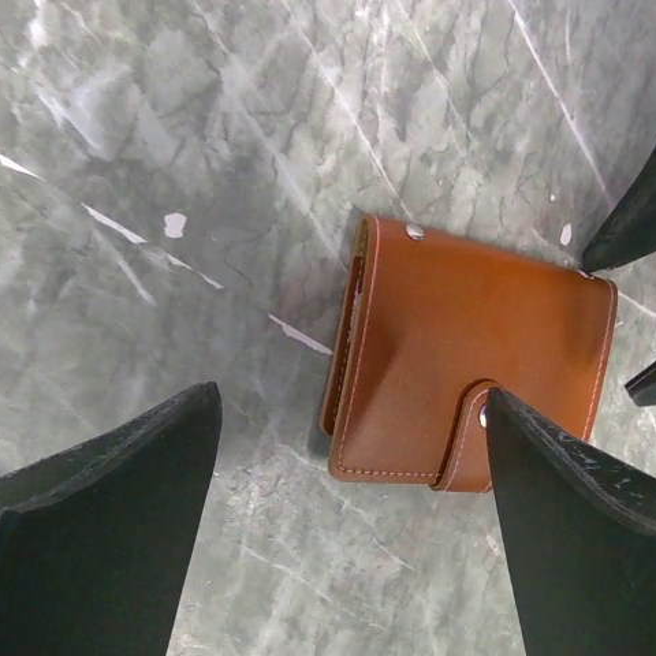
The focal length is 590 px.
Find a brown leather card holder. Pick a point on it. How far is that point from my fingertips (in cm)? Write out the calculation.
Where the fingertips would meet: pixel (351, 401), depth ≈ 14.9 cm
Brown leather card holder: pixel (472, 320), depth ≈ 19.4 cm
Ahead = object depth − fingertip depth = 19.4 − 14.9 = 4.5 cm
Right of the fingertips ≈ 3.8 cm
Down from the fingertips ≈ -2.1 cm
Total distance = √(ahead² + right² + down²) = √(4.5² + 3.8² + (-2.1)²) = 6.3 cm
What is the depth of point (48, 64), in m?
0.149
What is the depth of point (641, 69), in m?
0.234
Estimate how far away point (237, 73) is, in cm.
16.9
